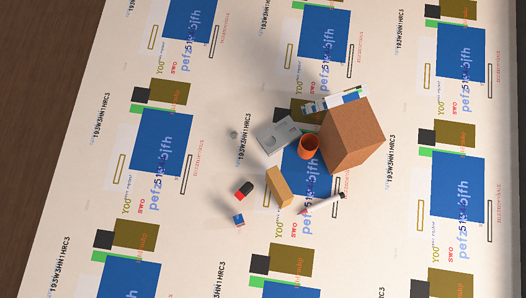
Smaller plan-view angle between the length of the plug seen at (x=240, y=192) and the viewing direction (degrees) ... 42°
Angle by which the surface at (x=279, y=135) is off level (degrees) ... 0°
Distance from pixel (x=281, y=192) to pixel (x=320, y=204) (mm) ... 146 mm
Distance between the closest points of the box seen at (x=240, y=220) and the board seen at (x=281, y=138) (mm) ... 164 mm
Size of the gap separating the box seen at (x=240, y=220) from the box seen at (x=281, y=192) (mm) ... 91 mm
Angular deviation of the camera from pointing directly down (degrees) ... 16°
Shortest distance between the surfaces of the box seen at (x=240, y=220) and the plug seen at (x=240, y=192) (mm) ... 36 mm
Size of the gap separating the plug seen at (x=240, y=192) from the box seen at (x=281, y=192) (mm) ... 32 mm
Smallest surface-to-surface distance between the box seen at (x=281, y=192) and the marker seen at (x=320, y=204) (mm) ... 30 mm
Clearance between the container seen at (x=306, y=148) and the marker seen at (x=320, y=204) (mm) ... 109 mm
